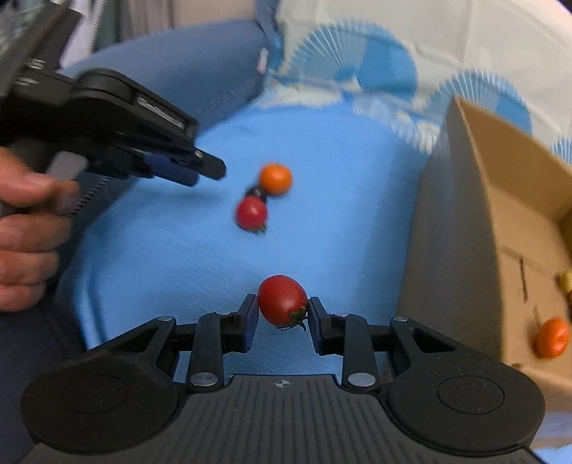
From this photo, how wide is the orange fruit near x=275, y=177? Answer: Around 3.7 centimetres across.
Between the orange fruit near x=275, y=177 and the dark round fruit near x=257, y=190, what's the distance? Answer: It's about 2.4 centimetres.
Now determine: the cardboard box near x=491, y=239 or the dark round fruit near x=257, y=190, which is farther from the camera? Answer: Farther: the dark round fruit
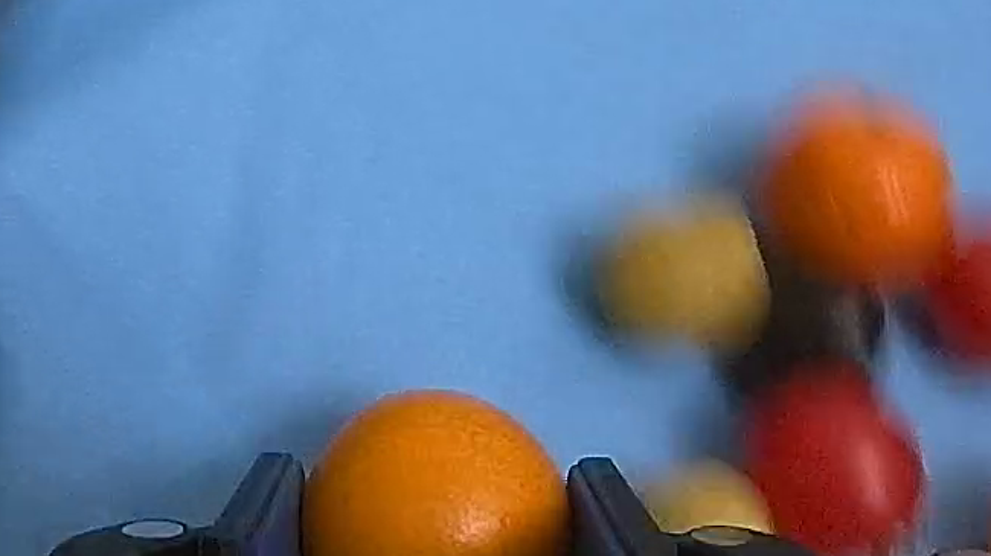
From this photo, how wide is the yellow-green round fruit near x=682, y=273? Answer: Around 3.0 centimetres across.
